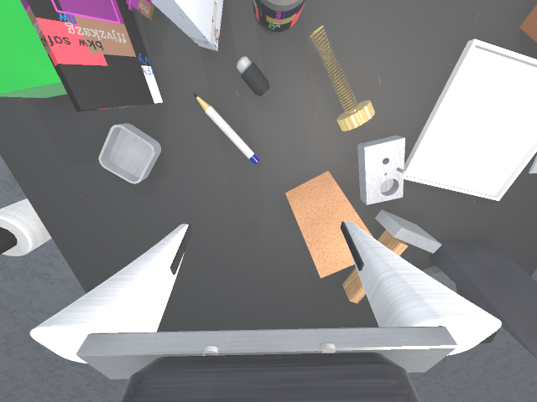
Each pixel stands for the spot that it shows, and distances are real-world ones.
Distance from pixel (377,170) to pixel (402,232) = 10.8 cm
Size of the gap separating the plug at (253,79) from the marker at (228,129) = 5.9 cm
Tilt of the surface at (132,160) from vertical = 90°
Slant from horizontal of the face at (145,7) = 90°
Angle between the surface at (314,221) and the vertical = 27°
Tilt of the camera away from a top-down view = 25°
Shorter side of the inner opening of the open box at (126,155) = 5.9 cm
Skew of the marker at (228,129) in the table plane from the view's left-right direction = 49°
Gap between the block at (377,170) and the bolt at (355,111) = 3.9 cm
